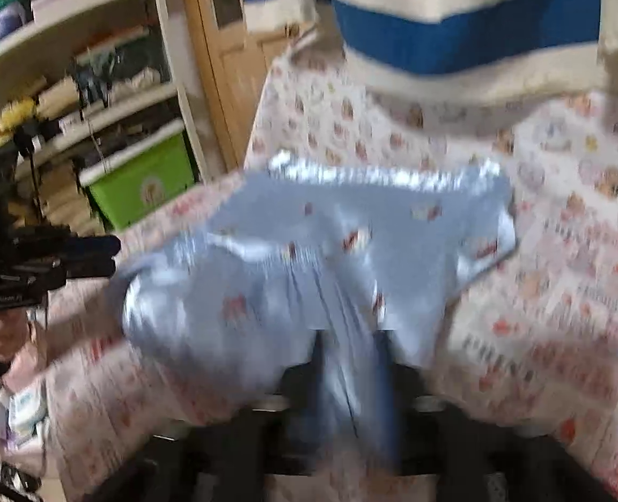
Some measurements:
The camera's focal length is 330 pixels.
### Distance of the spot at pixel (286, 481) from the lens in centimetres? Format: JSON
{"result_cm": 13.7}

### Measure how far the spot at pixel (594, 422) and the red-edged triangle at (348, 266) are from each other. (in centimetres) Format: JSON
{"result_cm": null}

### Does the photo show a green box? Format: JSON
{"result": true}

